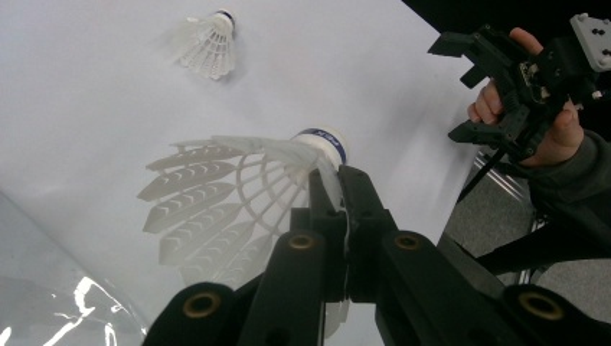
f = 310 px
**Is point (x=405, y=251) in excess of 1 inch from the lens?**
yes

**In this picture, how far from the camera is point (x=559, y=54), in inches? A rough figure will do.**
Approximately 11 inches.

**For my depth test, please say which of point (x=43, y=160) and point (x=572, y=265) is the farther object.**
It's point (x=572, y=265).

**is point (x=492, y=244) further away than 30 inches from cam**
yes

